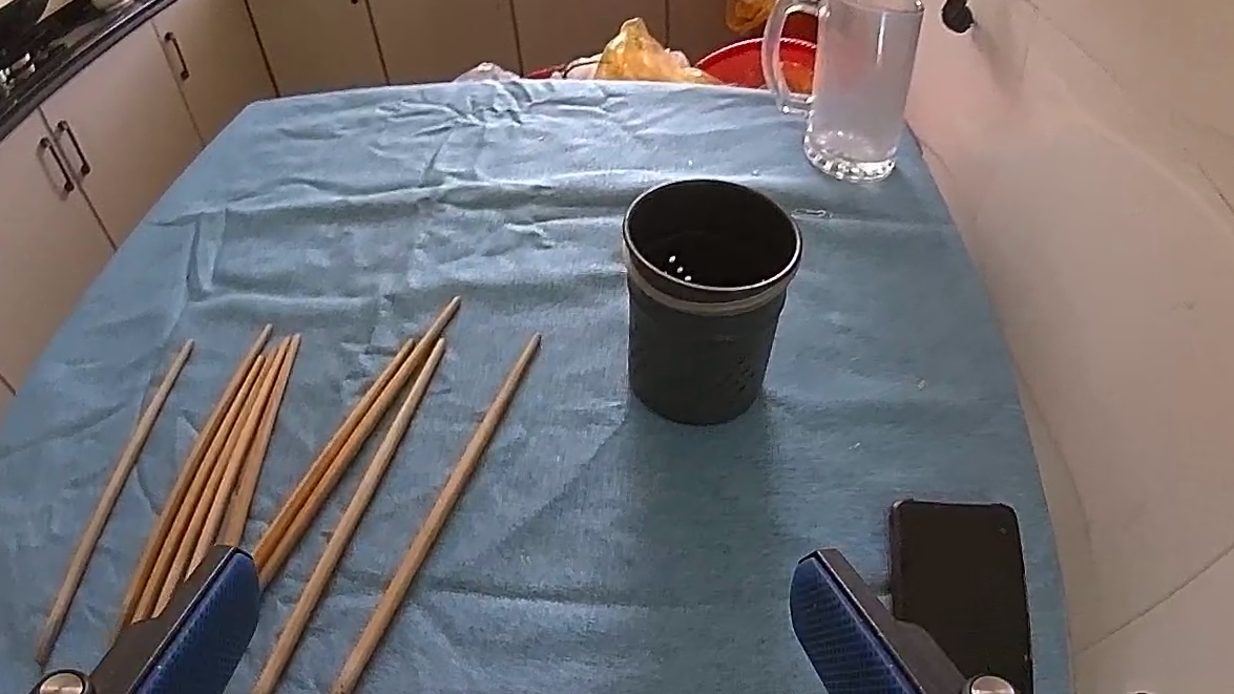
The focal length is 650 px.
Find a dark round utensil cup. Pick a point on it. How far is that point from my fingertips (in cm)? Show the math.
Where the fingertips would meet: at (529, 544), depth ≈ 12.9 cm
Dark round utensil cup: at (707, 312), depth ≈ 25.8 cm
Forward = object depth - fingertip depth = 25.8 - 12.9 = 12.9 cm
Right of the fingertips ≈ 7.5 cm
Down from the fingertips ≈ -5.9 cm
Total distance = √(forward² + right² + down²) = √(12.9² + 7.5² + (-5.9)²) = 16.0 cm
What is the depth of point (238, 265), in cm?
45.6
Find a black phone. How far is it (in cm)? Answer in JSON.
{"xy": [963, 585], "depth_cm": 23.6}
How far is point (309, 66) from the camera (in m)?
1.557
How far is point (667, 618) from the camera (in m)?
0.260
